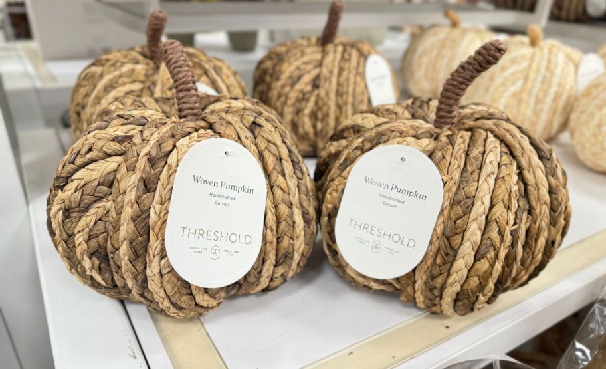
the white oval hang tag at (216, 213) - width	6.8cm
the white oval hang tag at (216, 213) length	10.8cm
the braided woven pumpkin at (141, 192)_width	20.1cm
